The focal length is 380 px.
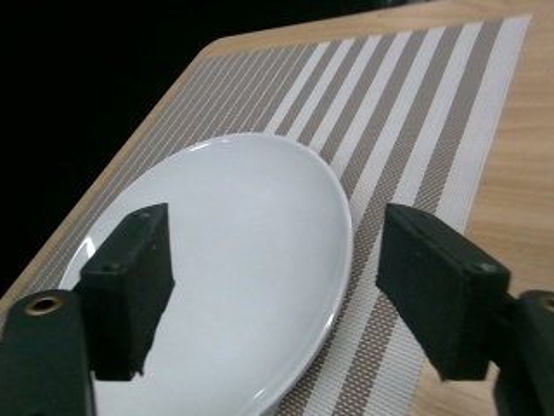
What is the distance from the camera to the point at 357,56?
0.297m

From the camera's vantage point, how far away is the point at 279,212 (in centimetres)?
23.3

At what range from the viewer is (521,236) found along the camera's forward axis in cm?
17.0

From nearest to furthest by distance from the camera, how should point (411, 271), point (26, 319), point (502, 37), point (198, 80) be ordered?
point (26, 319) < point (411, 271) < point (502, 37) < point (198, 80)

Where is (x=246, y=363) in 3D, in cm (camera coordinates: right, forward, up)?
(-1.5, 18.4, -7.6)

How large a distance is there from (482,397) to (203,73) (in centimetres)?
36.1

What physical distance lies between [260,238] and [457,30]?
7.76 inches

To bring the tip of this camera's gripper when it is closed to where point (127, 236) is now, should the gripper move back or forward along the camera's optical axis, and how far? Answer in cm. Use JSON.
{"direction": "back", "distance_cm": 3.3}

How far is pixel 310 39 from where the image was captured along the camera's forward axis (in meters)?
0.344

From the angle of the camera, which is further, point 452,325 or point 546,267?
point 546,267

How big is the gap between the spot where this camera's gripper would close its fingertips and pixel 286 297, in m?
0.092

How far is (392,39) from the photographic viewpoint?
11.52 inches

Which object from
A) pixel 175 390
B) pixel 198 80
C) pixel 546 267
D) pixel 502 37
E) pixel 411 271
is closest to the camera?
pixel 411 271

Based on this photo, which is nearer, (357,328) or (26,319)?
(26,319)

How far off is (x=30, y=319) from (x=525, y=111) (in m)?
0.235

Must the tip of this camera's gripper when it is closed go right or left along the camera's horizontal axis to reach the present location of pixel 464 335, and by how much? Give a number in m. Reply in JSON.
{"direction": "right", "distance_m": 0.036}

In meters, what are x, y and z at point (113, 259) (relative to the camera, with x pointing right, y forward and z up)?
(-0.032, 0.070, -0.010)

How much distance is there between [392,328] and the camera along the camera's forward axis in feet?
0.547

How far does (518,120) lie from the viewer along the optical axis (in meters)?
0.205

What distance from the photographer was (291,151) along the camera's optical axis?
239 mm

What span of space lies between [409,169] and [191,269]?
0.142 metres

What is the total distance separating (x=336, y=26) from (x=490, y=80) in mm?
156

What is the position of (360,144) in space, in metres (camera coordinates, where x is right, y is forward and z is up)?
(0.052, 0.239, 0.039)

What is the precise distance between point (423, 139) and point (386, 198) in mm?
44

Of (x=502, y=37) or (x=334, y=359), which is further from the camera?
(x=502, y=37)

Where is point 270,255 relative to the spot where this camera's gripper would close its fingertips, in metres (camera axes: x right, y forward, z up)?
(-0.003, 0.103, -0.019)

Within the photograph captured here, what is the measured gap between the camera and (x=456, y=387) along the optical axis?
14.6 cm
